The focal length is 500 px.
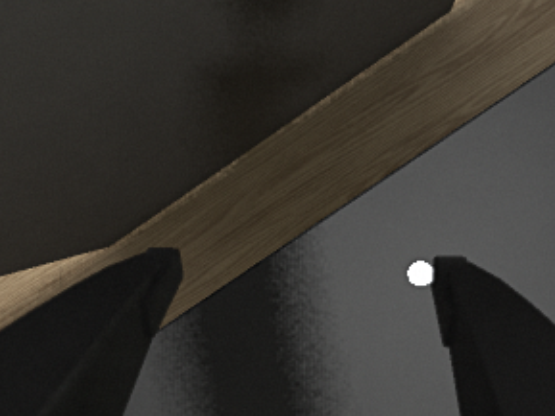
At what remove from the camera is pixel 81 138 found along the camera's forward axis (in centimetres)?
68.0

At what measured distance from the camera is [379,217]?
1.330 ft

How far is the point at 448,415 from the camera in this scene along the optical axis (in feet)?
1.331

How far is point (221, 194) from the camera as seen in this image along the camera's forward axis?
55.73 inches

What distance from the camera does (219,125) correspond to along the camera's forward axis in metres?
0.993

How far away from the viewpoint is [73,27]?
1.468 feet

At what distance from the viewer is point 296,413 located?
43.2cm

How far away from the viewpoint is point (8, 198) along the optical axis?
73.0 centimetres

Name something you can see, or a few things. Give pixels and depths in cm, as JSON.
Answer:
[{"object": "coin", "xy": [419, 273], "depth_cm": 40.0}]
